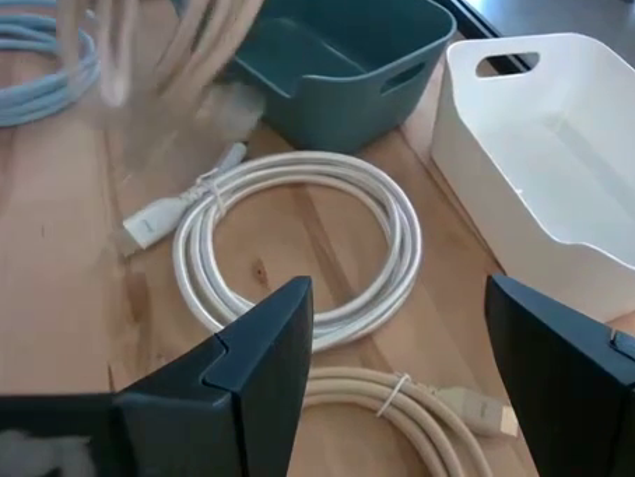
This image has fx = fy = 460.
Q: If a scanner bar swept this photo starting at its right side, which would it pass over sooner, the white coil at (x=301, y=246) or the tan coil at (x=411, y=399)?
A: The tan coil.
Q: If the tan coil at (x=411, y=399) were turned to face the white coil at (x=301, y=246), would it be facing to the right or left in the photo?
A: Left.
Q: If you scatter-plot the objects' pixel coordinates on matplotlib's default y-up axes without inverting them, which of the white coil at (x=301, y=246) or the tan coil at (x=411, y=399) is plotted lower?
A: The white coil.
